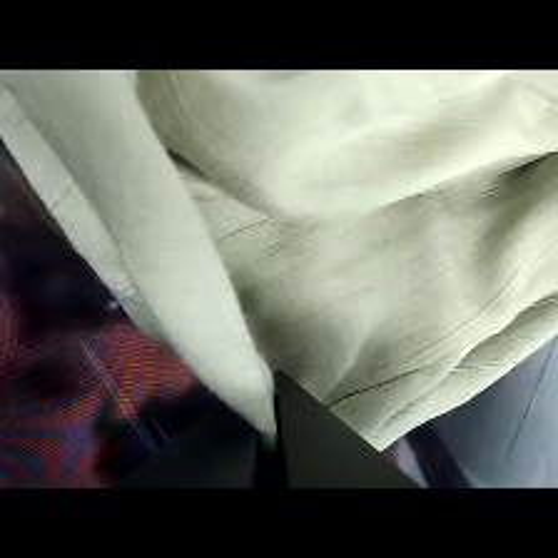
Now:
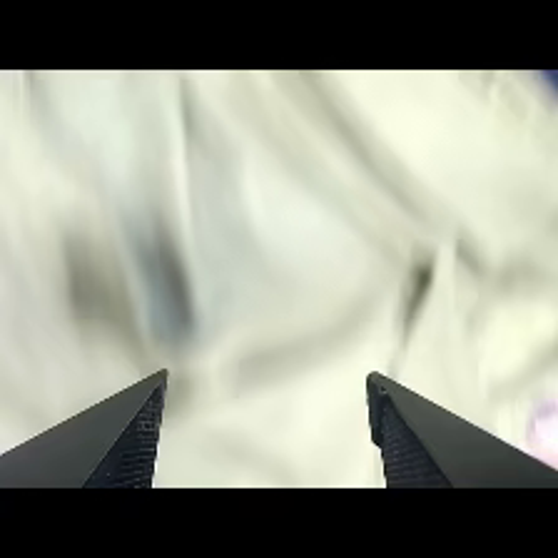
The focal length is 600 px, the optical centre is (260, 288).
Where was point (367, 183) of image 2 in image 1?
out of view
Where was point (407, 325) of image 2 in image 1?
out of view
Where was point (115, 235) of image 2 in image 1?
out of view
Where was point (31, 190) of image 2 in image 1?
out of view
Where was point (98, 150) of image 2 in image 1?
out of view
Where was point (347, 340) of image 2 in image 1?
out of view
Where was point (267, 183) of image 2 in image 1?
out of view
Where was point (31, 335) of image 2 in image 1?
out of view
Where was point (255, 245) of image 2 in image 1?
out of view
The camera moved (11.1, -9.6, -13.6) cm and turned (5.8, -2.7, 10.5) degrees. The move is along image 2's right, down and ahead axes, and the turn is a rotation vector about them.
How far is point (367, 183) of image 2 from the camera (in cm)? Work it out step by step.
Same point in image 1: out of view, so can't triangulate
Depth by eye ≈ 40.2 cm
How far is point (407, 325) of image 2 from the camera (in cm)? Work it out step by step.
Same point in image 1: out of view, so can't triangulate
Depth by eye ≈ 44.4 cm
